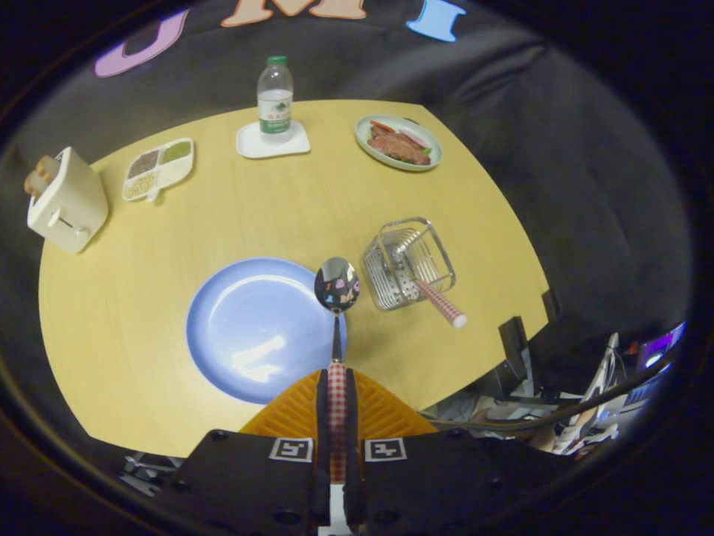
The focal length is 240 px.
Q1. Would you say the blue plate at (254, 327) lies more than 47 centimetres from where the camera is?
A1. Nope

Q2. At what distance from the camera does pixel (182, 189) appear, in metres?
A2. That's 0.333 metres.

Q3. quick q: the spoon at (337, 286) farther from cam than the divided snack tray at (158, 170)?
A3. Nope

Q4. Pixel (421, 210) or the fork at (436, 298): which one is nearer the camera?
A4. It's the fork at (436, 298).

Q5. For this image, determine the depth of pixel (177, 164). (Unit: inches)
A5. 12.7 inches from the camera.

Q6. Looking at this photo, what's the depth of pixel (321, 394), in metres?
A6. Roughly 0.106 metres.

